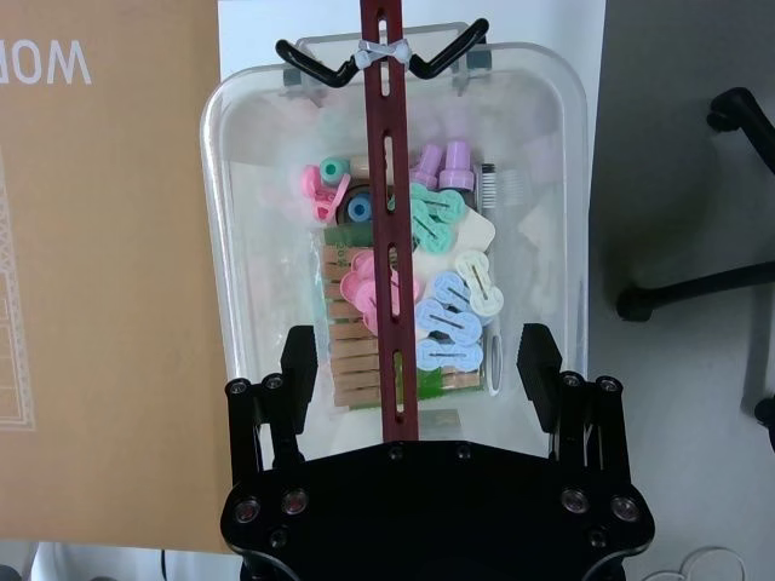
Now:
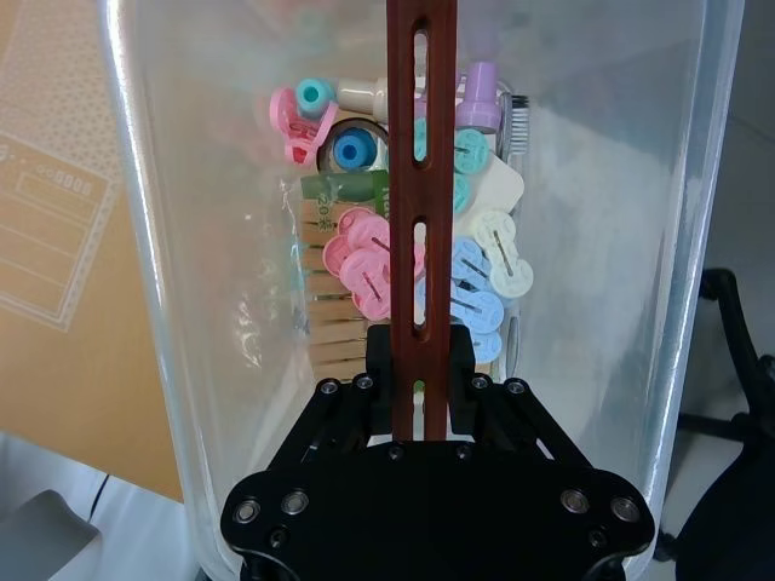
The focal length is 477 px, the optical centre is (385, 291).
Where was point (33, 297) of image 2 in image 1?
out of view
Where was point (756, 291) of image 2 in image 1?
out of view
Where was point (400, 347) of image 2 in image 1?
moved
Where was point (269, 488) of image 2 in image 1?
on the gripper
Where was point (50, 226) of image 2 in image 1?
out of view
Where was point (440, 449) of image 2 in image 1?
on the gripper
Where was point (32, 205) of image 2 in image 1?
out of view
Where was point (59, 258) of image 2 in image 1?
out of view
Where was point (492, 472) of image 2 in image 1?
on the gripper
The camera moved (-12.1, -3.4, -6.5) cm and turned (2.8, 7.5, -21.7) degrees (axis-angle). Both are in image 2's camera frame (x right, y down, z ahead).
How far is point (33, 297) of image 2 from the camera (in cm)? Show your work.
Match in image 1: out of view, so can't triangulate
Estimated depth ~ 50.0 cm
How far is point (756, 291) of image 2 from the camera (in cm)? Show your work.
Match in image 1: out of view, so can't triangulate
Estimated depth ~ 105.5 cm
